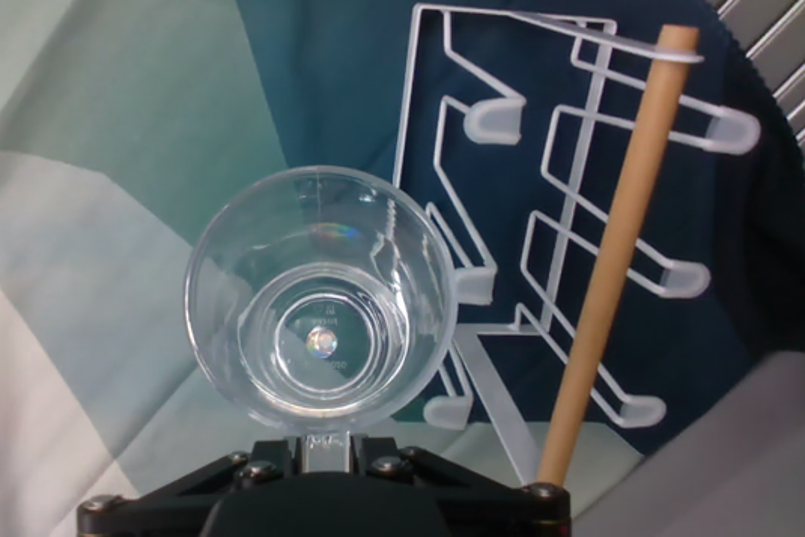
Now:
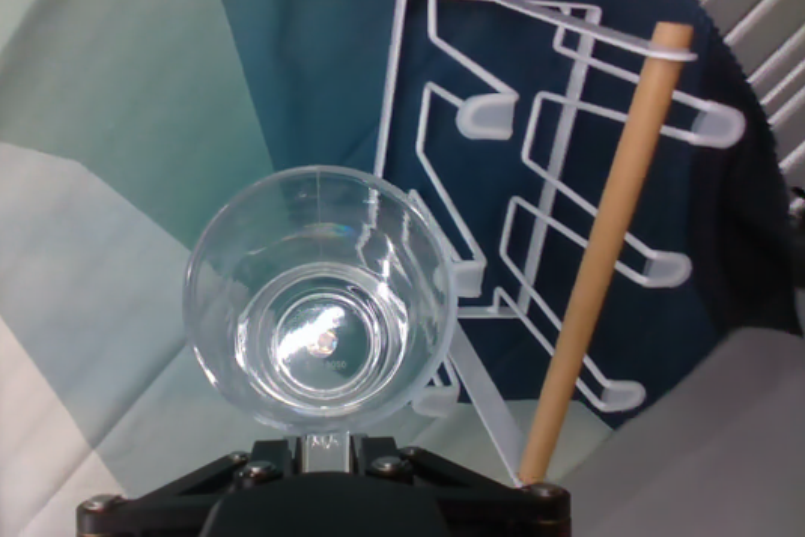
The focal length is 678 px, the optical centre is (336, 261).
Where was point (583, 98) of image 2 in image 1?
[601, 110]
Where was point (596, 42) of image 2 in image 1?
[612, 53]
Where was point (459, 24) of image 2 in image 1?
[474, 39]
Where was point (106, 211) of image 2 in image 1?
[128, 222]
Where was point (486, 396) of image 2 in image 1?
[506, 415]
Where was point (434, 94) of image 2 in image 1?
[449, 106]
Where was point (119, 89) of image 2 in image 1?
[142, 103]
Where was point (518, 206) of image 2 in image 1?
[538, 221]
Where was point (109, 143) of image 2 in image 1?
[131, 156]
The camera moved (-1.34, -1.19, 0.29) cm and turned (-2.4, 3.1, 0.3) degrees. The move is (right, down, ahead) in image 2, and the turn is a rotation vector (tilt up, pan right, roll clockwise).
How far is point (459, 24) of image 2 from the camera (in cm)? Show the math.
Match in image 1: (474, 39)
Lens distortion: small
Corrected for the turn = (474, 39) rotated by (2.4, -3.1, -0.3) degrees = (437, 9)
Parallax in x = 437 - 459 = -22 px
Pixels from centre = 437 - 336 = 101 px
Depth = (focal length * move right - pixels from centre * move ahead) / parallax = (678 * (-1.34) - 101 * 0.29) / (-22) = (-908.52 - 29.29) / (-22) = -937.81 / (-22) = 42.6 cm
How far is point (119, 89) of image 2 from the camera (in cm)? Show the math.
Match in image 1: (142, 103)
Lens distortion: small
Corrected for the turn = (142, 103) rotated by (2.4, -3.1, -0.3) degrees = (98, 71)
Parallax in x = 98 - 119 = -21 px
Pixels from centre = 98 - 336 = -238 px
Depth = (focal length * move right - pixels from centre * move ahead) / parallax = (678 * (-1.34) - (-238) * 0.29) / (-21) = (-908.52 - (-69.02)) / (-21) = -839.5 / (-21) = 40.0 cm
